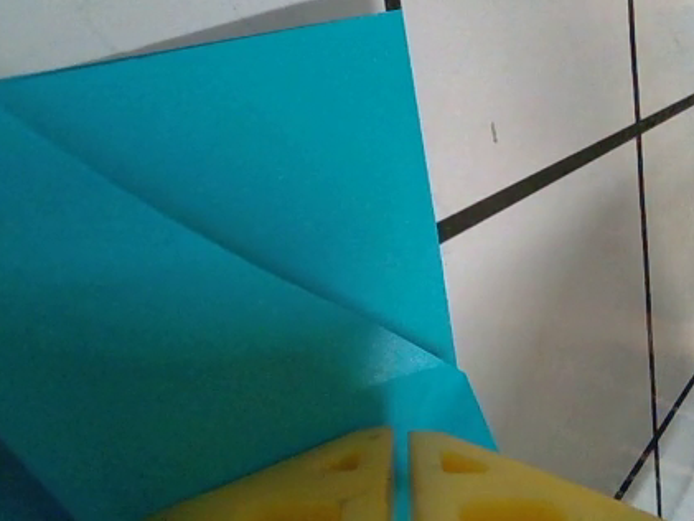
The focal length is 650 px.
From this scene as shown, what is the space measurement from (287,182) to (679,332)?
18.4 centimetres

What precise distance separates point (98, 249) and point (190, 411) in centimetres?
2.1

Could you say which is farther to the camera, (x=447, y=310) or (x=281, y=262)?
(x=447, y=310)

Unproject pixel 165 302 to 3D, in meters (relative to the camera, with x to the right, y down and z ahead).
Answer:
(-0.019, 0.004, 0.070)

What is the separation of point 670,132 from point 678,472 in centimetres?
12.2

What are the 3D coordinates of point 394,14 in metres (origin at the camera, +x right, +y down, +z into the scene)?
(0.007, -0.037, 0.096)

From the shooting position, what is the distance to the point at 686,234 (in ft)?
0.707

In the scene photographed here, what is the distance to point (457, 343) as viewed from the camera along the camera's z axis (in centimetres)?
12.0

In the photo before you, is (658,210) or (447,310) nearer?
(447,310)

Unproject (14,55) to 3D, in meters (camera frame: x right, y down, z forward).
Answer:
(-0.031, -0.019, 0.062)

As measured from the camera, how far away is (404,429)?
3.82 inches

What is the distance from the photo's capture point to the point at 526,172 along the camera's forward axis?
133 mm

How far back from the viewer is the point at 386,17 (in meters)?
0.095

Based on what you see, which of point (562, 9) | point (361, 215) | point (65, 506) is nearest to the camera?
point (65, 506)

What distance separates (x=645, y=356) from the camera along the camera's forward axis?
0.639 ft

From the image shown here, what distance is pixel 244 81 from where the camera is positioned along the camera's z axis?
7.9cm

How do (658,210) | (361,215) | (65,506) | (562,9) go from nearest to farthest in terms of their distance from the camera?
(65,506) → (361,215) → (562,9) → (658,210)

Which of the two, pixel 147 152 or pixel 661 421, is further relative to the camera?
pixel 661 421

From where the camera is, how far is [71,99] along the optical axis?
0.214ft

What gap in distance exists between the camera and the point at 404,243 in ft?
0.331

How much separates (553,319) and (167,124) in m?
0.104

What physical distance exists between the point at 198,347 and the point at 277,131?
2.9 cm

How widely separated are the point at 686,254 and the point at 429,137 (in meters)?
0.150
